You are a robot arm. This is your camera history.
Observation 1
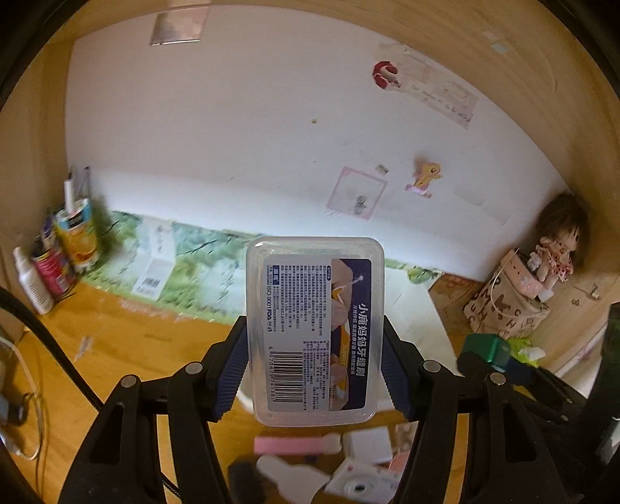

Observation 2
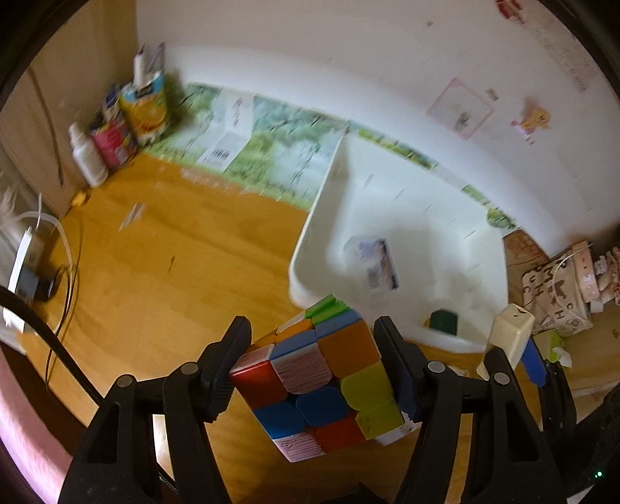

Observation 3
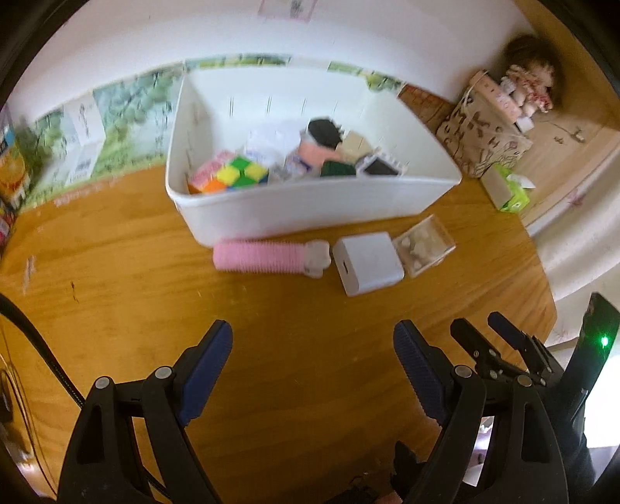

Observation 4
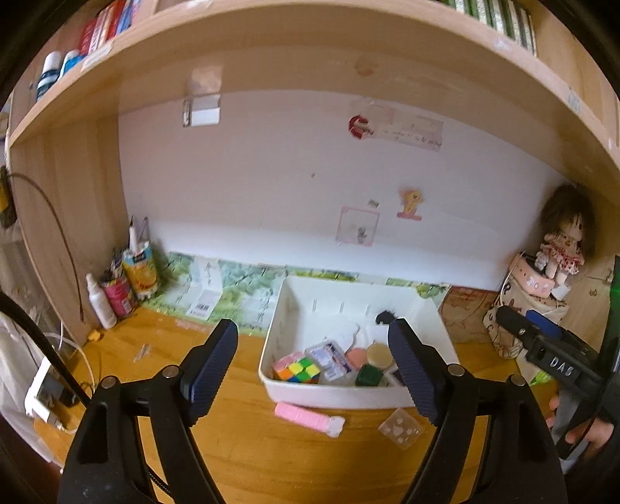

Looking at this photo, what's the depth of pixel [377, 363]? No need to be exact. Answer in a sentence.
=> The camera is separated from pixel [377, 363] by 37 cm.
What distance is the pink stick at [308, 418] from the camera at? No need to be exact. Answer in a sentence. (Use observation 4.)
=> The pink stick at [308, 418] is at a depth of 29 cm.
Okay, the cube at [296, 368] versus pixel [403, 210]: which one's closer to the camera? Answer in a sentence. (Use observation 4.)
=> Of the two, the cube at [296, 368] and pixel [403, 210], the one nearest the camera is the cube at [296, 368].
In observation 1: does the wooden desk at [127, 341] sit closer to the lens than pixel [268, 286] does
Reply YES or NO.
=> NO
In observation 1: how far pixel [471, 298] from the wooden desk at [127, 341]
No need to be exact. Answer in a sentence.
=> distance from pixel [471, 298] to the wooden desk at [127, 341] is roughly 74 cm
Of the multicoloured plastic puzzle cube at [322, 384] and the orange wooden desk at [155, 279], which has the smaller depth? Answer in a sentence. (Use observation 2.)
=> Between the multicoloured plastic puzzle cube at [322, 384] and the orange wooden desk at [155, 279], the one that comes first in depth is the multicoloured plastic puzzle cube.
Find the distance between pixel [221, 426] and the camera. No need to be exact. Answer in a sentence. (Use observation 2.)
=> The distance from the camera to pixel [221, 426] is 21 cm.
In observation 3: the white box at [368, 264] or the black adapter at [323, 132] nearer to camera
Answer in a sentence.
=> The white box at [368, 264] and the black adapter at [323, 132] differ in depth, and the closer of them is the white box.
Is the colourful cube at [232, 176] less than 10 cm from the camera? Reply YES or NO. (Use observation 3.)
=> NO
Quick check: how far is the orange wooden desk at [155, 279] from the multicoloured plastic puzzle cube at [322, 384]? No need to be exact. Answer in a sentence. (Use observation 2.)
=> The distance from the orange wooden desk at [155, 279] to the multicoloured plastic puzzle cube at [322, 384] is 28 cm.
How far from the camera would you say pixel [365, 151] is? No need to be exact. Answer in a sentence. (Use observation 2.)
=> Pixel [365, 151] is at a depth of 32 cm.
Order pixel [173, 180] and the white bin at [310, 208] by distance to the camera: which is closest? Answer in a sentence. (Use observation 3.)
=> Weighing pixel [173, 180] against the white bin at [310, 208] for camera distance, the nearer is pixel [173, 180].
